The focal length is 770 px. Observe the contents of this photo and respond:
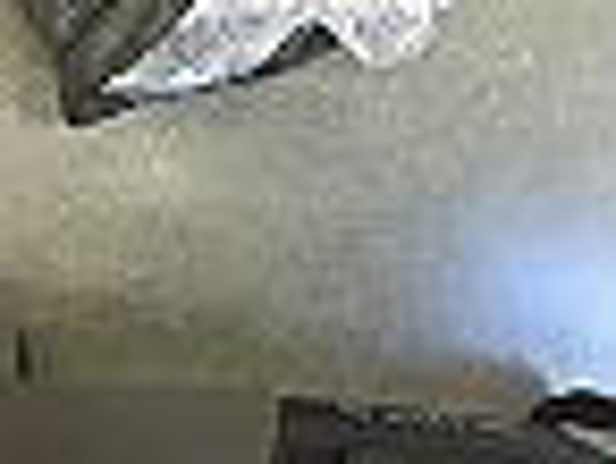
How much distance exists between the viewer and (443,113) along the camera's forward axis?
0.712 metres

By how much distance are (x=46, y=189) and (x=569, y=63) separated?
52.6 cm

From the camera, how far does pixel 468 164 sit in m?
0.735

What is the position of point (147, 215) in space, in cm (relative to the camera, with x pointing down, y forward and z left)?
(-1.3, 58.6, 12.5)

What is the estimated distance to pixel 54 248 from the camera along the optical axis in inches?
21.89

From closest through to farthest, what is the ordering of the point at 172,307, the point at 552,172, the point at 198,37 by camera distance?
the point at 198,37 < the point at 172,307 < the point at 552,172

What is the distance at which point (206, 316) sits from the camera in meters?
0.621

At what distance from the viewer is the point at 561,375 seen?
83.5 centimetres

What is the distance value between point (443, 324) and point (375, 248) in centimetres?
11.0

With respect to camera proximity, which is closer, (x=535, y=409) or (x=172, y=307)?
(x=172, y=307)

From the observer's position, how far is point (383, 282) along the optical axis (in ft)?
2.308

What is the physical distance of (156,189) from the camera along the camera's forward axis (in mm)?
587

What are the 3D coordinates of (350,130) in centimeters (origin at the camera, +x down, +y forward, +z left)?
(-8.8, 66.5, -3.5)

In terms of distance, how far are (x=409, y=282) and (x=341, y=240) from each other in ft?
0.278

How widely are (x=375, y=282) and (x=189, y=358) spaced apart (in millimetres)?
184

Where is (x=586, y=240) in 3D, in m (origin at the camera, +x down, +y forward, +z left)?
(0.007, 0.828, -0.284)

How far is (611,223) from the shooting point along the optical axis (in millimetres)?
843

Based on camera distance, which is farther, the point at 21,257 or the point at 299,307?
the point at 299,307

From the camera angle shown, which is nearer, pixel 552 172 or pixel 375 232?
pixel 375 232

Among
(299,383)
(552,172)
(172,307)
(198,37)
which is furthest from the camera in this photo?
(552,172)

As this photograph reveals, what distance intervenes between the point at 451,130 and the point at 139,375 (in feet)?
1.168

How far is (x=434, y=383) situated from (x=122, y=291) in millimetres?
324

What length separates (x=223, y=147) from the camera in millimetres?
609
